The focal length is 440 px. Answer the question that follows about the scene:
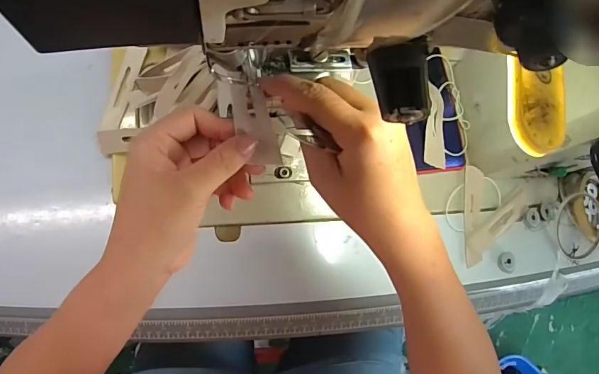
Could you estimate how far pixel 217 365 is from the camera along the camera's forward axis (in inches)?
20.90

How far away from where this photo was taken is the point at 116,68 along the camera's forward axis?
435mm

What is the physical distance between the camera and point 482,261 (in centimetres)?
46.4

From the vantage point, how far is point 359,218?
26.1 cm

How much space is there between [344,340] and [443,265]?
30.3 cm

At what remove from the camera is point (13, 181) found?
74.0cm

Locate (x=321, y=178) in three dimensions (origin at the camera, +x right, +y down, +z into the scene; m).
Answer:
(0.014, -0.005, 0.264)

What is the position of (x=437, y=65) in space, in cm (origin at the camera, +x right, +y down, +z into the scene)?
(16.7, -13.9, 47.8)

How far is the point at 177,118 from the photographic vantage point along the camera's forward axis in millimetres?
259

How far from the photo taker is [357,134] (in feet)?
0.78

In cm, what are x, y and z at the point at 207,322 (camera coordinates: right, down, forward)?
(-8.8, 13.5, 41.3)

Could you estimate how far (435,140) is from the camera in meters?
0.46

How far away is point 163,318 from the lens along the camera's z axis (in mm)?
403
